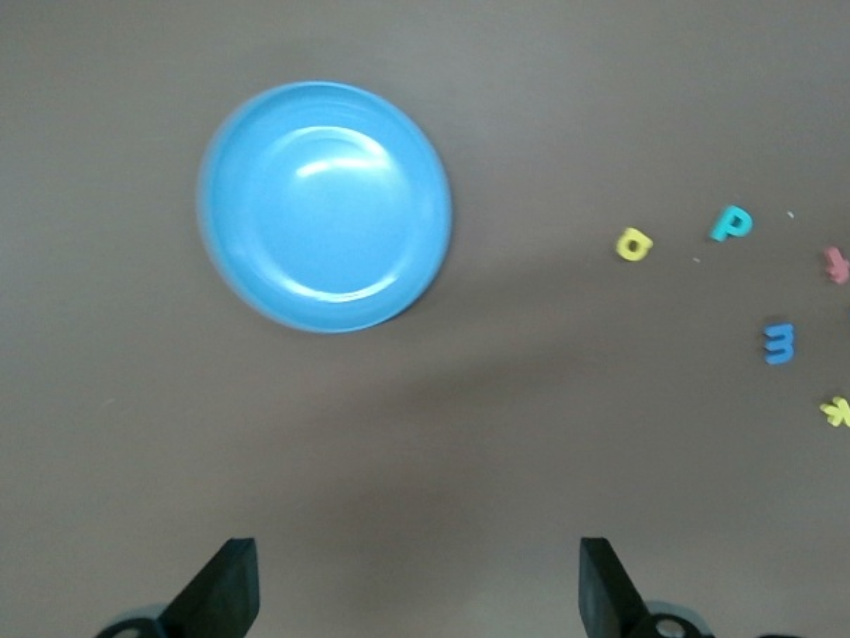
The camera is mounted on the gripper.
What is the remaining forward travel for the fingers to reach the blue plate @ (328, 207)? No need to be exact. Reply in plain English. The fingertips would draw level with the blue plate @ (328, 207) after a forward move of 306 mm.
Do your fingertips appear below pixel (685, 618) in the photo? No.
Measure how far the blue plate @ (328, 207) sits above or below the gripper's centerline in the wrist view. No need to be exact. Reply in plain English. The up/down move of the end effector in its own frame that lines it up with the blue plate @ (328, 207) is 150 mm up.
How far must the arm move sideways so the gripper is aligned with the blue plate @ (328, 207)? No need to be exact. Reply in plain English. Measured sideways from the fingers, the position of the blue plate @ (328, 207) is 96 mm to the left.
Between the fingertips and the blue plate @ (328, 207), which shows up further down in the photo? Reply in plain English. In the photo, the fingertips appear further down.
